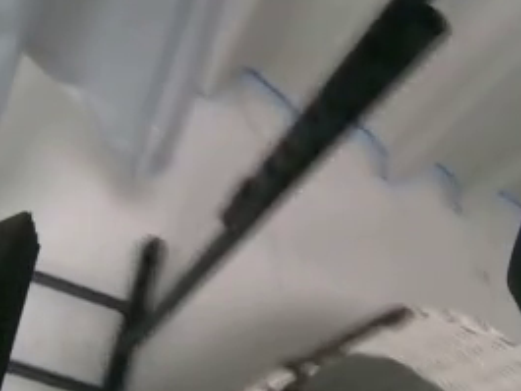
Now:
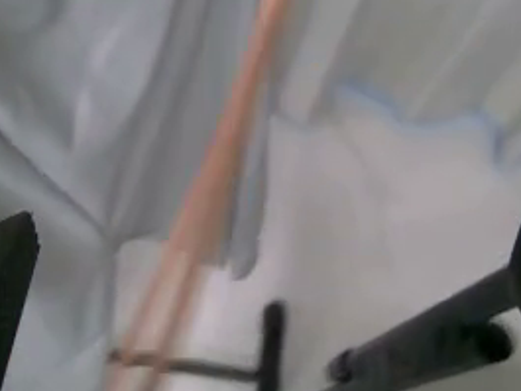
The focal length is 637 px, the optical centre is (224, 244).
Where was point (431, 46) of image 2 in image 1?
[343, 33]
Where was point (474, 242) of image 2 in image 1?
[350, 234]
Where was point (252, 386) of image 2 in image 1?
[117, 314]
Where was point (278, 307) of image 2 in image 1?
[157, 245]
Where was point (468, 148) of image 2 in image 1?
[355, 155]
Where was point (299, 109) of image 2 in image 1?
[212, 72]
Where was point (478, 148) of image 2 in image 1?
[363, 157]
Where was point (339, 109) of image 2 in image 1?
[246, 90]
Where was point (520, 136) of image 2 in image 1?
[401, 149]
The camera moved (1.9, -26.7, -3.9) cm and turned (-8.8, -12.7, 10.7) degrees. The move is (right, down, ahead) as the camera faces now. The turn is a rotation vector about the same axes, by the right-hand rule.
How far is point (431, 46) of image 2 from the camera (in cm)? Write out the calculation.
Same point in image 1: (343, 33)
Lens distortion: small
With the camera's turn undone = (343, 33) rotated by (8.8, 12.7, -10.7) degrees = (454, -136)
Parallax in y = -136 - 46 = -182 px
Pixels from centre = -136 - 244 = -380 px
Depth = (focal length * move down - pixels from centre * move ahead) / parallax = (637 * (-26.7) - (-380) * (-3.9)) / (-182) = (-17007.9 - 1482) / (-182) = -18489.9 / (-182) = 101.6 cm
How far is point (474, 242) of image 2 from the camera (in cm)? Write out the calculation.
Same point in image 1: (350, 234)
Lens distortion: small
With the camera's turn undone = (350, 234) rotated by (8.8, 12.7, -10.7) degrees = (495, 91)
Parallax in y = 91 - 242 = -151 px
Pixels from centre = 91 - 244 = -153 px
Depth = (focal length * move down - pixels from centre * move ahead) / parallax = (637 * (-26.7) - (-153) * (-3.9)) / (-151) = (-17007.9 - 596.7) / (-151) = -17604.6 / (-151) = 116.6 cm
